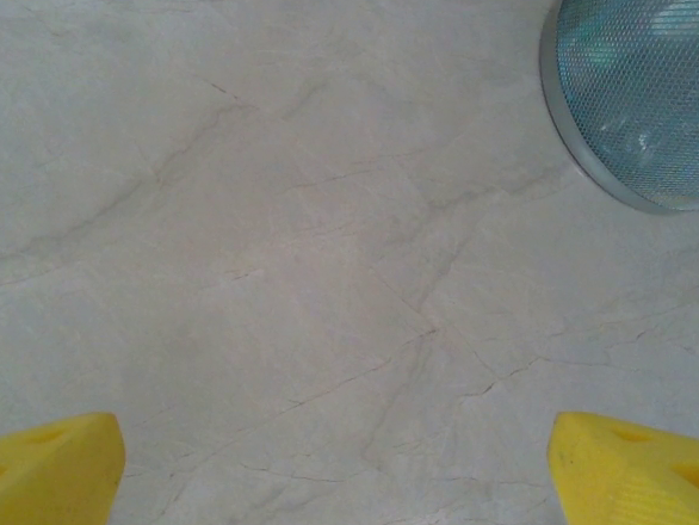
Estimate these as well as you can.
what is distance of the point at 399,508 to the camera
(Unit: meters) A rough figure will do. Use a full sentence.
By my estimate, the point at 399,508 is 0.28m from the camera.
I need to know: is the point at 92,403 nearer the camera than the point at 573,362 is? True or false?
true
Is distance camera to the point at 393,110 smaller than 0.14m? True or false?
false
What's the depth of the point at 387,65 in this frame (meters)? A rough figure will do. Tell me briefly.
From the lens, the point at 387,65 is about 0.32m away.
From where this photo was taken, how far away is the point at 75,380 (meters)? A rough figure will do. Tell me briefly.
The point at 75,380 lies at roughly 0.23m from the camera.
In the actual world, the point at 399,508 is how far from the point at 393,110 (meters)? A rough figure will do. Use a full sentence.
Taking depth into account, the point at 399,508 and the point at 393,110 are 0.25m apart.
What distance separates the point at 592,288 from the camera (meters)? A rough figure will do. Use a full sentence.
The camera sees the point at 592,288 at a depth of 0.35m.
